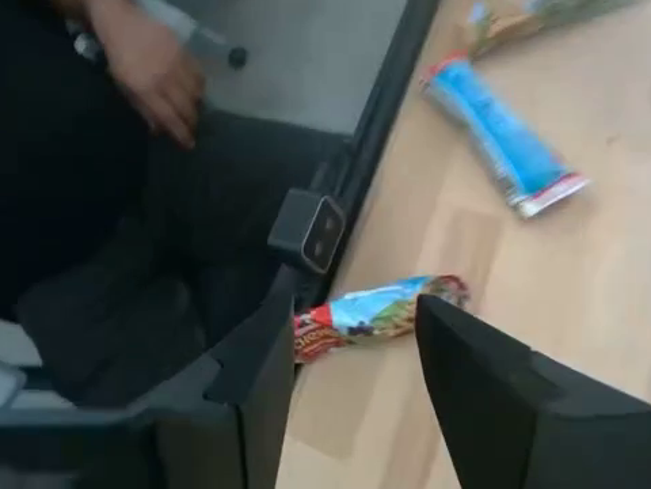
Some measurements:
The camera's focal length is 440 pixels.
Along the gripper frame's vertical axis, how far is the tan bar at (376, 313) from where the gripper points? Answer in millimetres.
74 mm down.
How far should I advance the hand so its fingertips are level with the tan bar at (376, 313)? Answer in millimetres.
Approx. 131 mm.
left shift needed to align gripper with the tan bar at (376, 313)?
no
